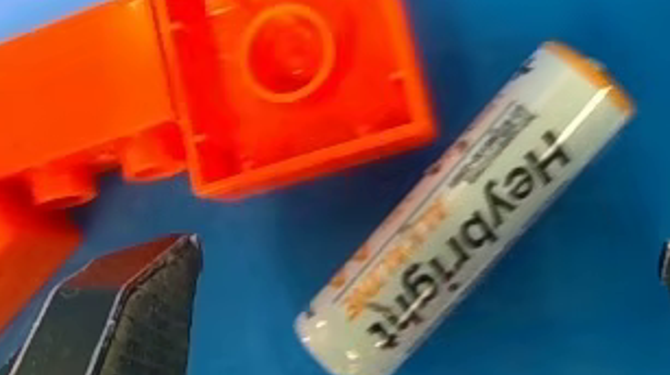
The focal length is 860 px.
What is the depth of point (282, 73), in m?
0.113
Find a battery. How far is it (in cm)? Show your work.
Location: (465, 216)
Endpoints: (326, 367), (600, 65)
Size in pixels = √((600 - 326)² + (367 - 65)²) = 408 px
True size ≈ 5.2 cm
Distance from the camera = focal length · true size / size in pixels = 860 · 5.2 / 408 = 11.0 cm
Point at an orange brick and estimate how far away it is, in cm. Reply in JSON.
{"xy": [291, 46], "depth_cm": 11.1}
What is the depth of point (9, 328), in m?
0.145
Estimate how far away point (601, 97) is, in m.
0.107
